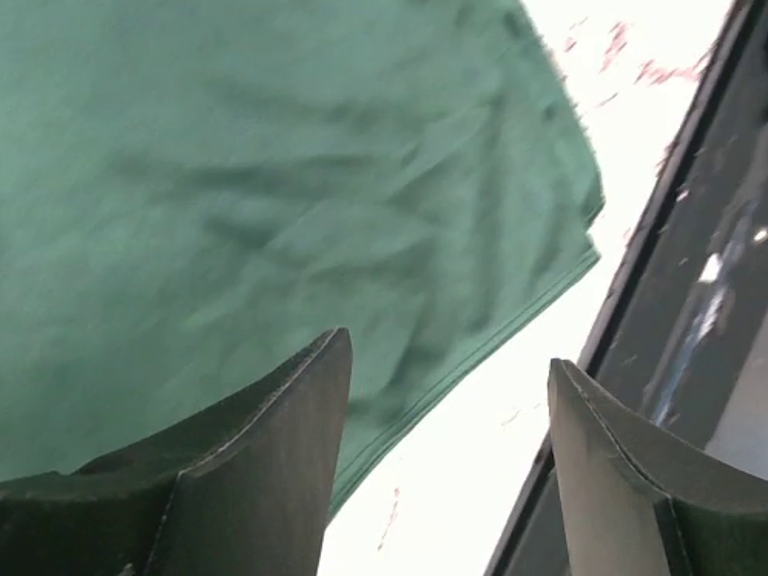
[request] Horizontal alignment with the cloth at (266, 133) requires moving which way, left or right?
[reply] left
[request] What's the along-axis gap between the gripper tips and the cloth at (266, 133)?
[reply] ~0.085 m
